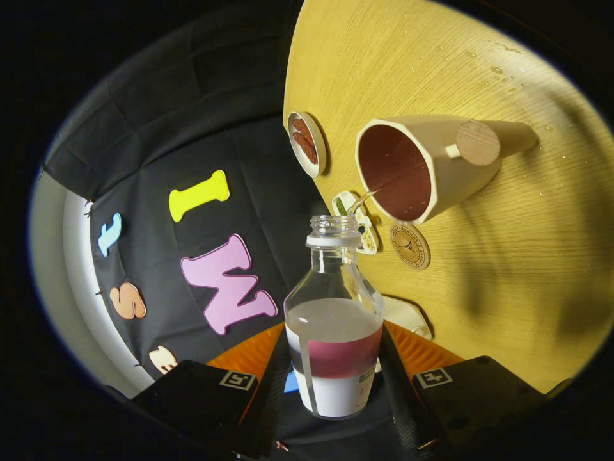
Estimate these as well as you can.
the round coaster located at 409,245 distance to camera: 315 mm
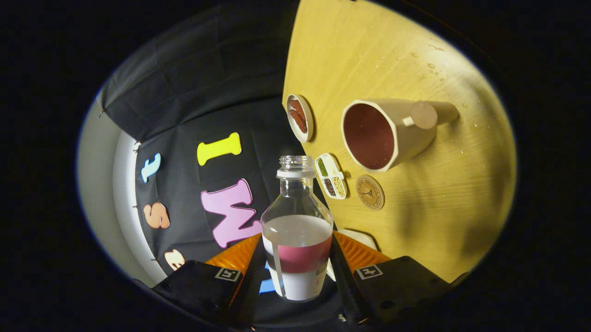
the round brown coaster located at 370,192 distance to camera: 328 mm
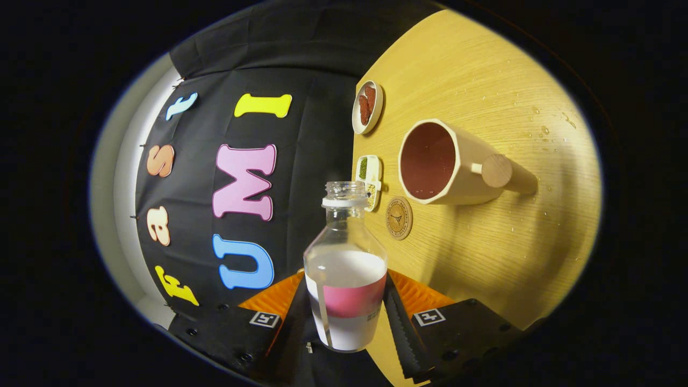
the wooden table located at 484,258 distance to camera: 158 mm
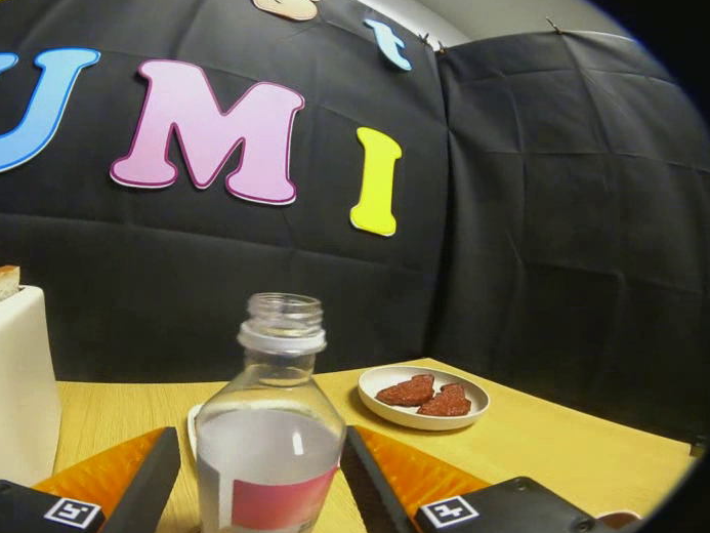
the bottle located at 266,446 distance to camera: 96 mm
